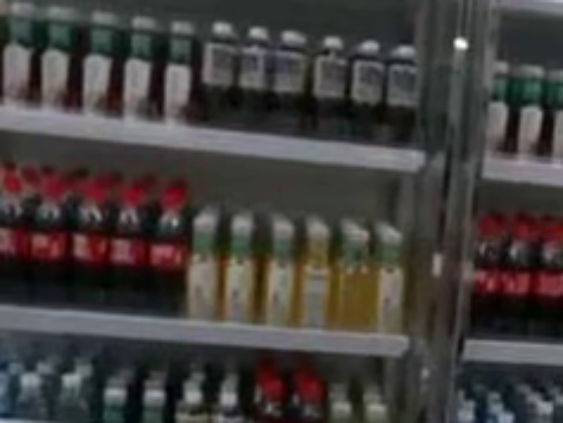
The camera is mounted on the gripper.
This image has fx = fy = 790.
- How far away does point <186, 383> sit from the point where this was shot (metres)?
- Point <186, 383> sits about 1.58 m away.
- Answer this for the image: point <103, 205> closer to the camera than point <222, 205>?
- Yes.
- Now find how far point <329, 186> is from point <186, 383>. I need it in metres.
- Estimated: 0.55 m.
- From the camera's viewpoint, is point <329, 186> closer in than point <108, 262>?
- No.
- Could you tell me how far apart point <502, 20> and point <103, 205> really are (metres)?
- About 0.91 m, straight-line.
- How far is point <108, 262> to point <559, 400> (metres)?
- I'd say 0.96 m.
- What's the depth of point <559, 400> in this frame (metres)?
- Roughly 1.59 m.
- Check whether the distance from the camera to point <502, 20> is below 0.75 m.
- No.
